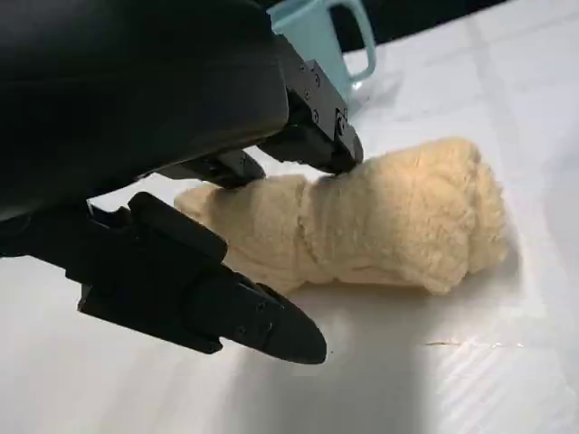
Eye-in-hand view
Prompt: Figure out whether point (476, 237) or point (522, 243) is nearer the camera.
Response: point (476, 237)

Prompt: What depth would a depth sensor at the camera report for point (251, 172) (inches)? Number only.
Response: 6.5

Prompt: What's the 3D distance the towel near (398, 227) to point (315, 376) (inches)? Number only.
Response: 3.1

